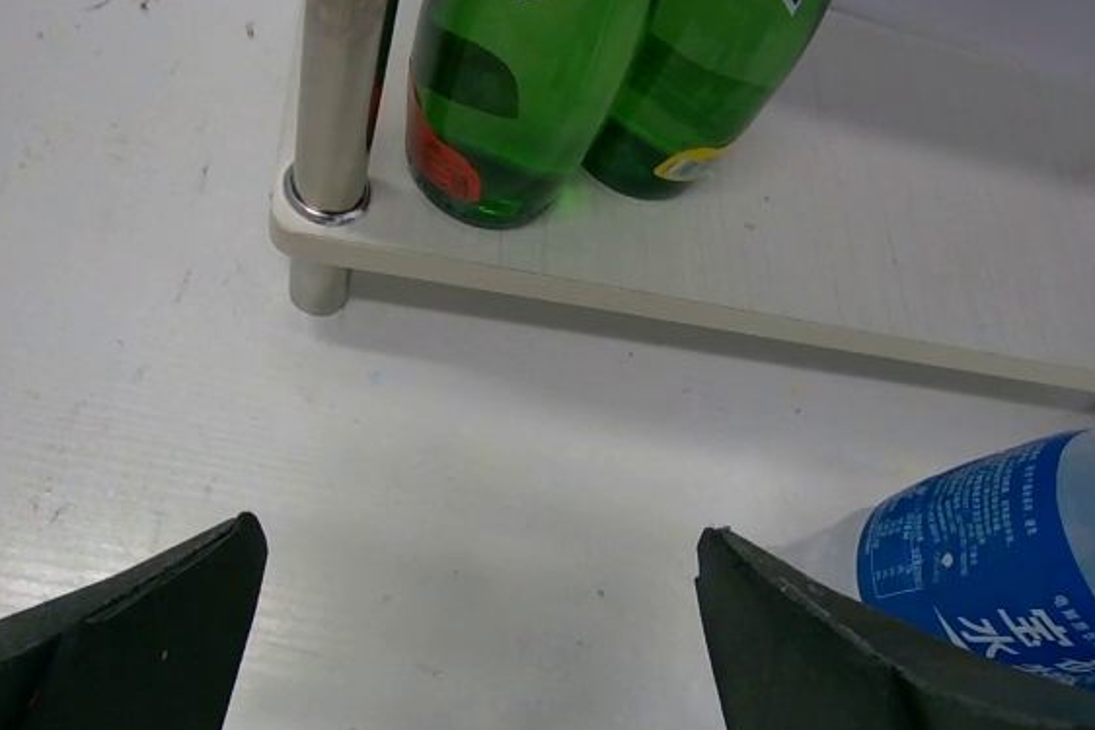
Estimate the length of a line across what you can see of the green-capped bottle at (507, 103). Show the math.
True span ~ 6.5 cm
Edges: (410, 103), (610, 103)
Span in pixels = 610 - 410 = 200 px
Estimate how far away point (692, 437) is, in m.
0.355
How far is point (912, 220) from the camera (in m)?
0.354
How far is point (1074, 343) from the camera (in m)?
0.357
